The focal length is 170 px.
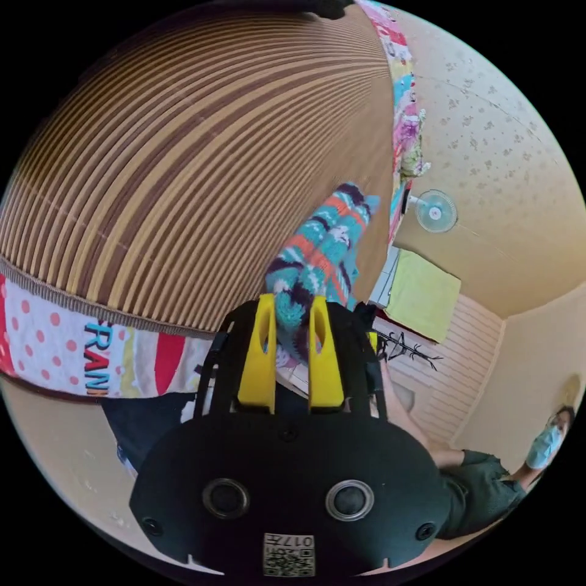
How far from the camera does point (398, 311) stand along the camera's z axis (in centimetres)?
171.5

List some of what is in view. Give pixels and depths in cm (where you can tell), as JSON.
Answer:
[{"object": "brown-and-tan striped mat", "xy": [183, 152]}, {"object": "yellow cloth", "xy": [421, 293], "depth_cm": 163.1}, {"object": "patterned knit sweater", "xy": [323, 243]}, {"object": "wall fan", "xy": [434, 212]}, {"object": "bright patterned sheet", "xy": [80, 348]}]

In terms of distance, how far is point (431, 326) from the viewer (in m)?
1.580

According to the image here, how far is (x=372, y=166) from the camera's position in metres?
0.358

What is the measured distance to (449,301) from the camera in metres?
1.511

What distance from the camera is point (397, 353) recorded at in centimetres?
185.9

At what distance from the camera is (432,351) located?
1.689 m

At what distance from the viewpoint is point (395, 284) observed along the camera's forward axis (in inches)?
67.96

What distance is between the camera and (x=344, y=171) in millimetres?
263
